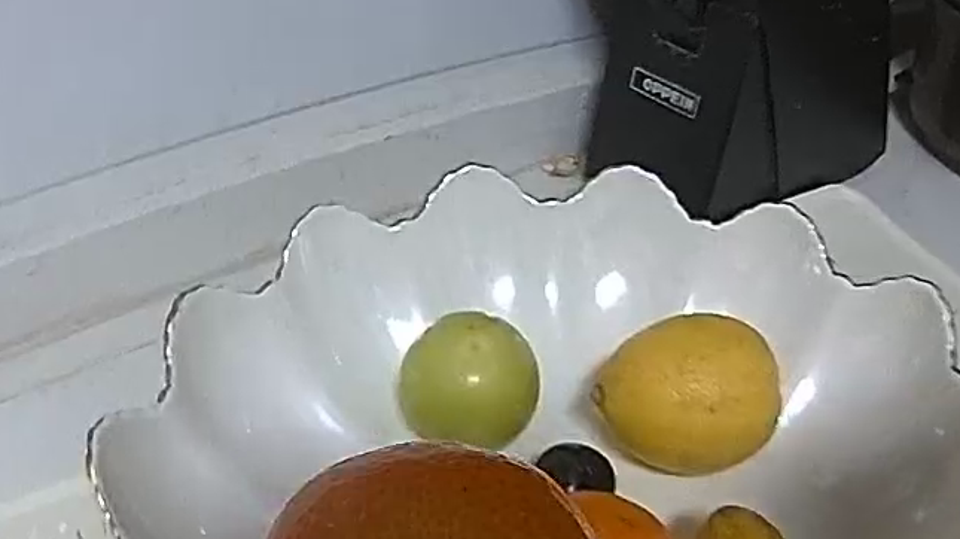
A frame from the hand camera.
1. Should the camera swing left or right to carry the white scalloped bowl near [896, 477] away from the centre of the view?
left
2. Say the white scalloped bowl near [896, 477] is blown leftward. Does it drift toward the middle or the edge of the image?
the middle
